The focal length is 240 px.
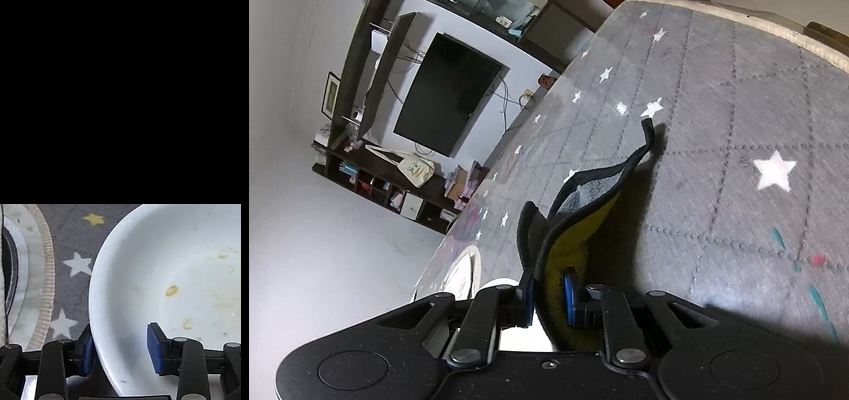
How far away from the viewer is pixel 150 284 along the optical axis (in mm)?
181

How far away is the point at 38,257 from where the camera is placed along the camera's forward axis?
8.71 inches

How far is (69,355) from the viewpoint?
0.106 m

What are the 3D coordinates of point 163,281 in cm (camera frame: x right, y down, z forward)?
(3.4, -1.6, 18.7)

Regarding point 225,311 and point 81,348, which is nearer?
point 81,348

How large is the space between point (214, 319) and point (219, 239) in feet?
0.239

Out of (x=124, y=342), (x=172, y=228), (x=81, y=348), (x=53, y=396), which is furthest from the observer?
(x=172, y=228)

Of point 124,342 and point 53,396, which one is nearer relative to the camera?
point 53,396

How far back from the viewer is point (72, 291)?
20.1 centimetres

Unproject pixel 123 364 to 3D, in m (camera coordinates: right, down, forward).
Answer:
(0.002, 0.034, 0.131)

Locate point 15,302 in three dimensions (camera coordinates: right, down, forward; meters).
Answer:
(-0.092, 0.003, 0.198)

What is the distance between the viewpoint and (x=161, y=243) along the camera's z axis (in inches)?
7.37

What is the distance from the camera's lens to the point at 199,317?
0.180m

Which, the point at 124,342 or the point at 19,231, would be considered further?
the point at 19,231

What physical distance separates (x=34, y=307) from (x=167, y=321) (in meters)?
0.108

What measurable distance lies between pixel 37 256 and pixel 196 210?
0.502ft

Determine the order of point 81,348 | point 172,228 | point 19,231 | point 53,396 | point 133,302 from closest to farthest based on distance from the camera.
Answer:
point 53,396, point 81,348, point 133,302, point 172,228, point 19,231

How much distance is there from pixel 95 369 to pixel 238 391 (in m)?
0.119

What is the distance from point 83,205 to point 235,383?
9.57 inches

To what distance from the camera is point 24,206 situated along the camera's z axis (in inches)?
10.18

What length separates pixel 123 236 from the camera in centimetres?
16.9

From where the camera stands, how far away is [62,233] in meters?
0.234

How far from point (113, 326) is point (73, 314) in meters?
0.058
